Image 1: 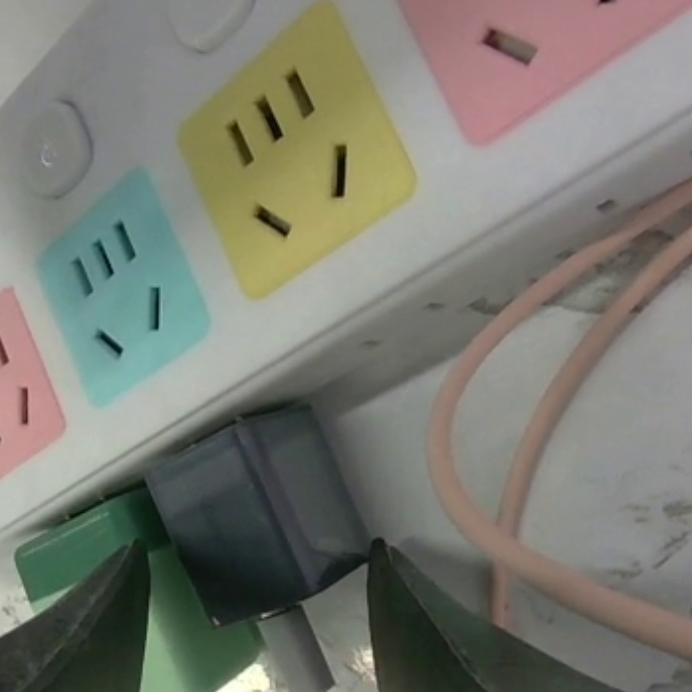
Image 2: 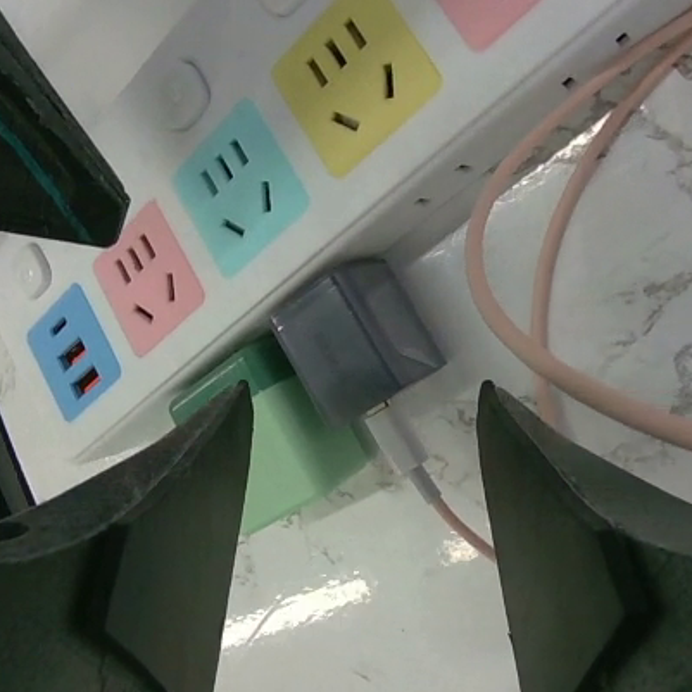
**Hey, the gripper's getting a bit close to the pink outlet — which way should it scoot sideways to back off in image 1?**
left

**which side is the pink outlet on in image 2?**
left

